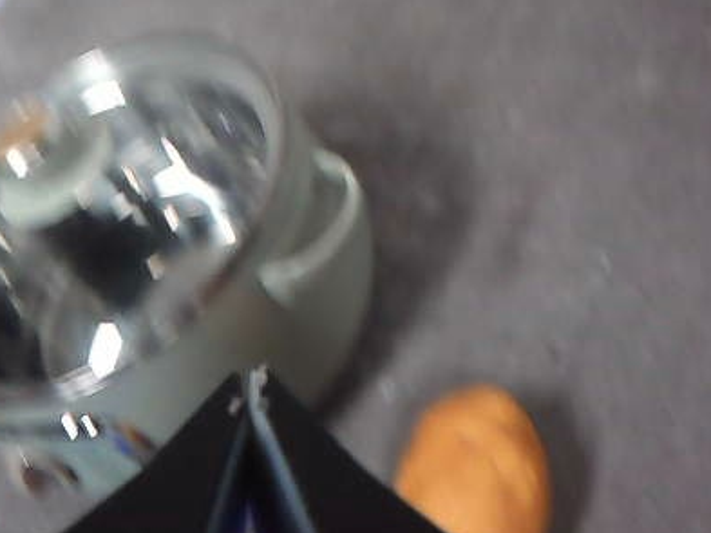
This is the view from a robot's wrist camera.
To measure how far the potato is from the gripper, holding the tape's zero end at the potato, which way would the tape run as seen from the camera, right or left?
left

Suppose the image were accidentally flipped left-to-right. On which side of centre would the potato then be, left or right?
left

